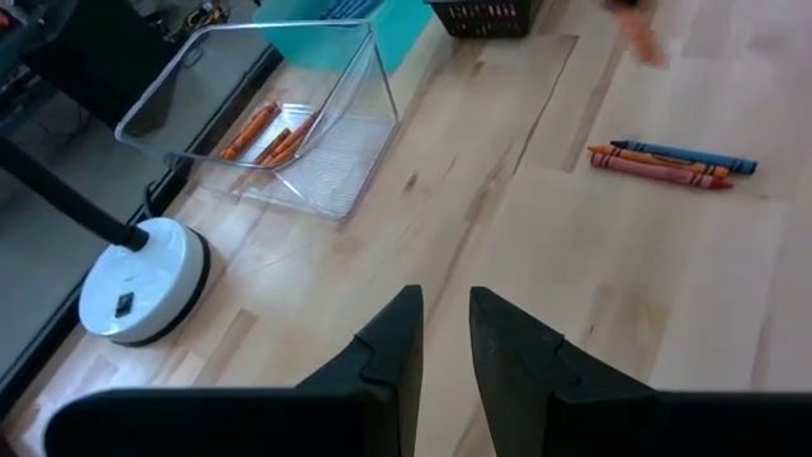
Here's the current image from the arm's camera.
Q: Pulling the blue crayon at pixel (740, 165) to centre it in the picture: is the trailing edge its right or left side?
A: right
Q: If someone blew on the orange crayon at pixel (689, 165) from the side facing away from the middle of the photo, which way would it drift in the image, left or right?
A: left
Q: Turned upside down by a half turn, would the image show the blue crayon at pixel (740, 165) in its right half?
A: no
